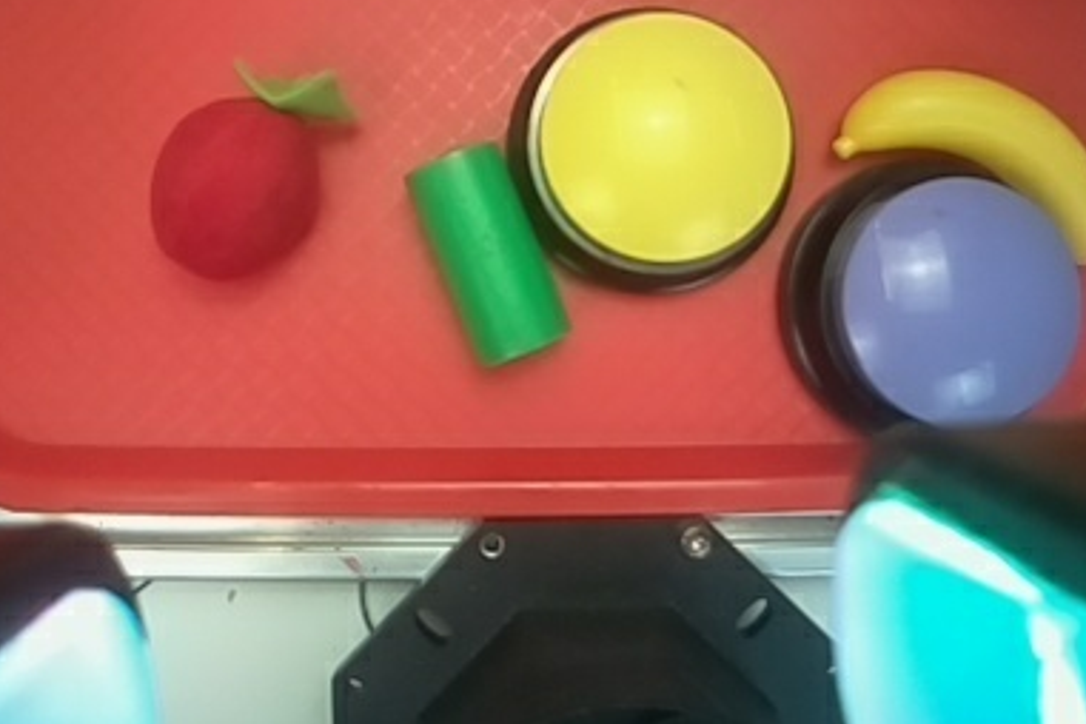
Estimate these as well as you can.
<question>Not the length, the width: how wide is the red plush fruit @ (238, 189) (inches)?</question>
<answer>approx. 1.9 inches</answer>
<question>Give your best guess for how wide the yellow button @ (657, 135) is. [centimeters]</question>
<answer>approx. 7.3 centimeters</answer>
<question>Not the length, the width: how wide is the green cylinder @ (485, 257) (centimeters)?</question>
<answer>approx. 2.9 centimeters</answer>
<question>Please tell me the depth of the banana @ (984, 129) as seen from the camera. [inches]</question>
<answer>approx. 10.8 inches</answer>
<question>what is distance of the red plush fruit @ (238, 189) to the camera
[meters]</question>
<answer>approx. 0.256 meters</answer>
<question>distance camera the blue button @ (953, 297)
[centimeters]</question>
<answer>approx. 25.2 centimeters</answer>
